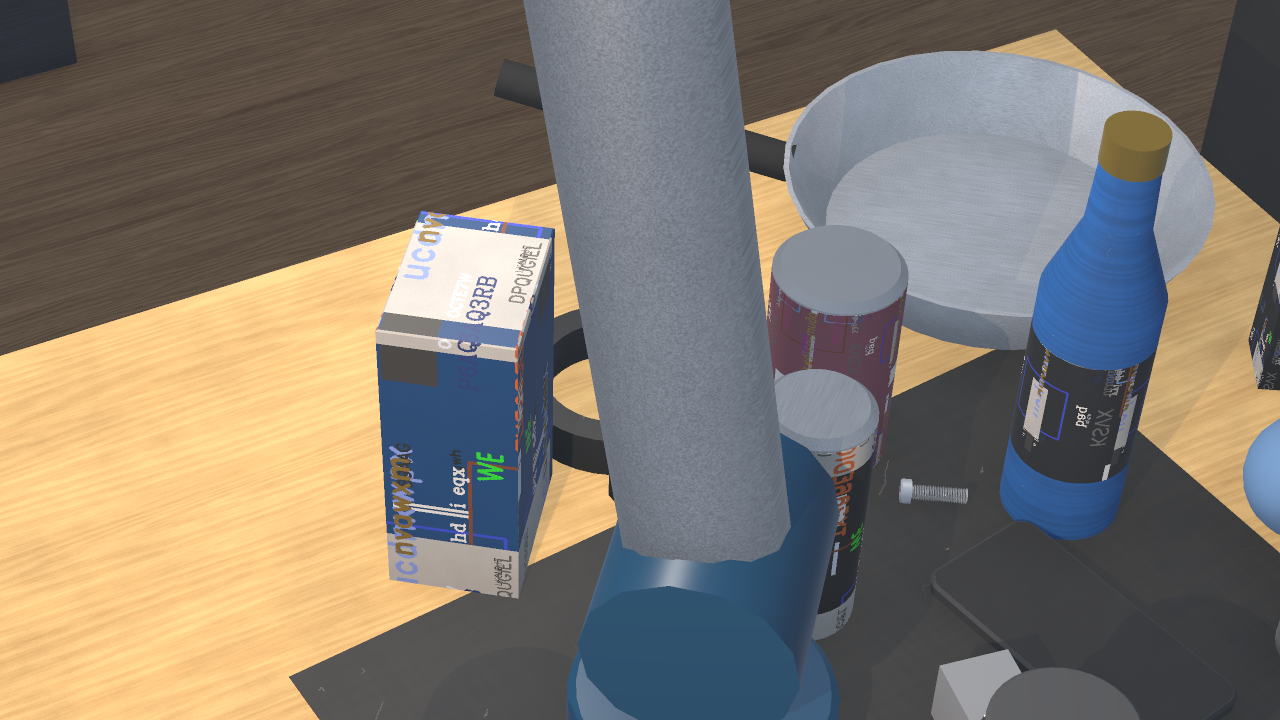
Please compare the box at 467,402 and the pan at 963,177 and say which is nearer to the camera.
The box
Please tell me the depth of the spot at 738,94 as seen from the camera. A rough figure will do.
0.84m
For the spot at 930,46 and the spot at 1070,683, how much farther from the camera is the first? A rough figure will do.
1.76m
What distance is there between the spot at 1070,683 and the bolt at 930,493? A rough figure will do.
0.23m
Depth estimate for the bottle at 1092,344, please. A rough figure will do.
1.09m
